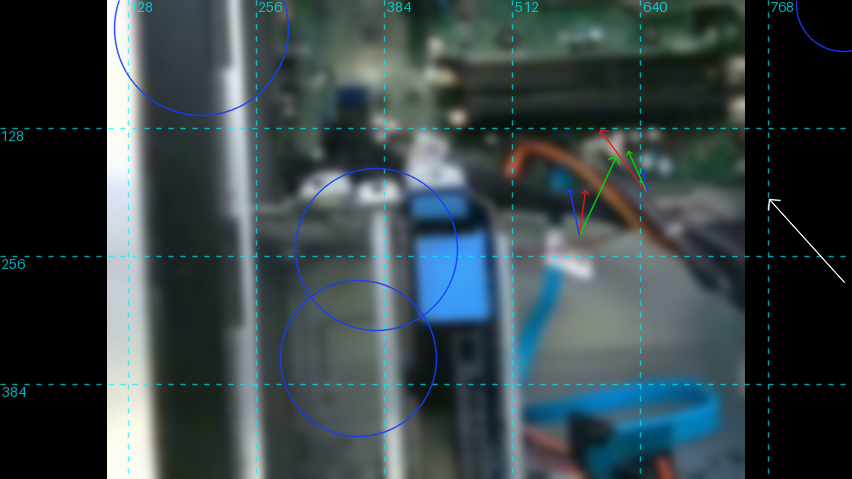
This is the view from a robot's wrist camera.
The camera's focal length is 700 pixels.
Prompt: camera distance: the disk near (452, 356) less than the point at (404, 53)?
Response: Yes

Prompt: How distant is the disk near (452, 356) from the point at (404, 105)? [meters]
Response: 0.179 meters

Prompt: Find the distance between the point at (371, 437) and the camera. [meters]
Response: 0.363 meters

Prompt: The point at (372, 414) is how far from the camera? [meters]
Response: 0.365 meters

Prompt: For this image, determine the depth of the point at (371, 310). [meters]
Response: 0.371 meters

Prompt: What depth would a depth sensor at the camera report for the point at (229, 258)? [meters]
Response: 0.205 meters

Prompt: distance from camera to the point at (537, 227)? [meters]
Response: 0.318 meters

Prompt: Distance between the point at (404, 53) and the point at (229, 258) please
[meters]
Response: 0.195 meters

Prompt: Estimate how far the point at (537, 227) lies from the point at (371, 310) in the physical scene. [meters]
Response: 0.104 meters

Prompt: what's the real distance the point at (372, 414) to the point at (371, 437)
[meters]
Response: 0.012 meters

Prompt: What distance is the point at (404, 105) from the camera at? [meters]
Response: 0.363 meters

